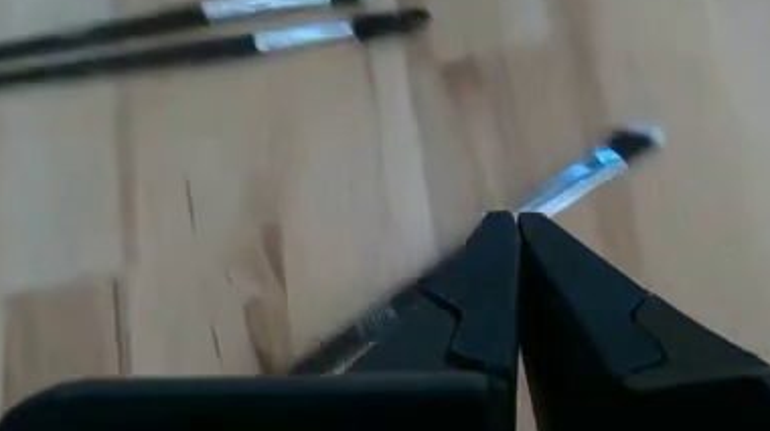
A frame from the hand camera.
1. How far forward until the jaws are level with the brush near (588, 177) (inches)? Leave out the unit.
2.7
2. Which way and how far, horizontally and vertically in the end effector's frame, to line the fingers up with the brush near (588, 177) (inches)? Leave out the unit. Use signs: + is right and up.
(0.9, -0.8)
